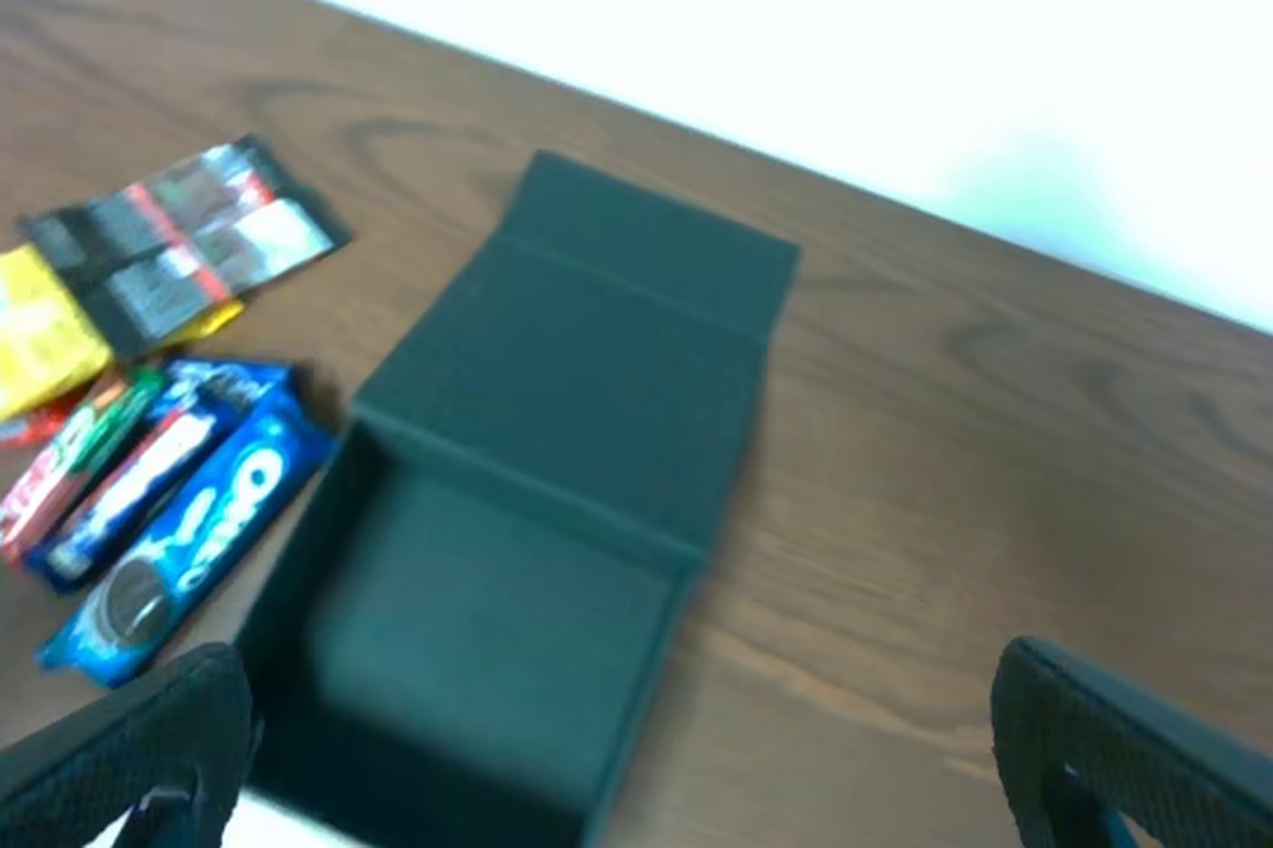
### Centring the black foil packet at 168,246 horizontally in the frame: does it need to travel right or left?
right

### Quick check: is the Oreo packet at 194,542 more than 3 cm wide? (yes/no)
yes

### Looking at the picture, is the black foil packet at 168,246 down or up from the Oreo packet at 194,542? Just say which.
up

